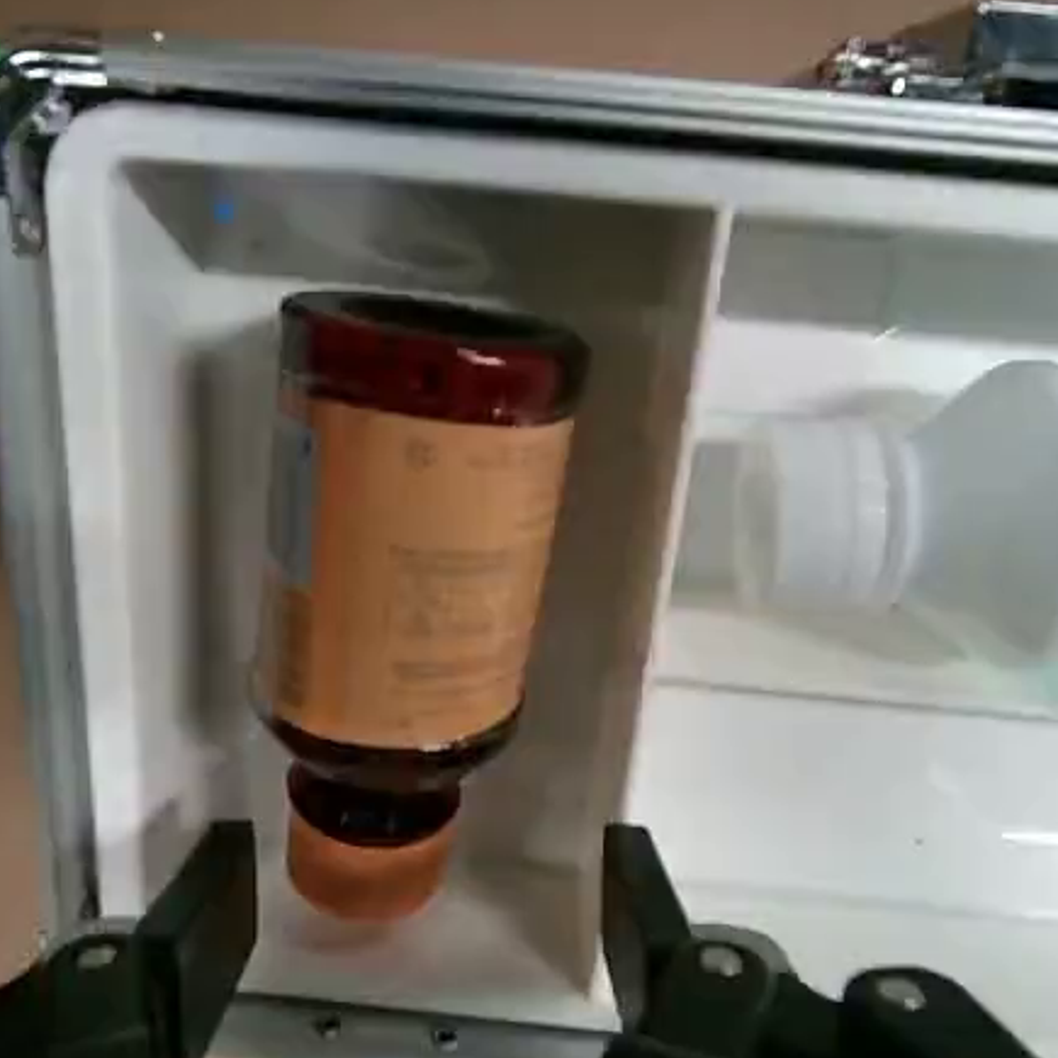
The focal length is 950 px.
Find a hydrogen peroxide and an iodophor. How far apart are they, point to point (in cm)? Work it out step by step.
Hydrogen peroxide: pixel (988, 553), depth ≈ 12.6 cm
Iodophor: pixel (400, 599), depth ≈ 12.8 cm
Gap across the image ≈ 7.9 cm
Depth gap = 12.8 - 12.6 = 0.2 cm
Straight-line distance = √(gap across the image² + depth gap²) = √(7.9² + 0.2²) = 7.9 cm
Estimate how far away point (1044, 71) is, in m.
0.103
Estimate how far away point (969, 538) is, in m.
0.126
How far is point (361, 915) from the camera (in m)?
0.159
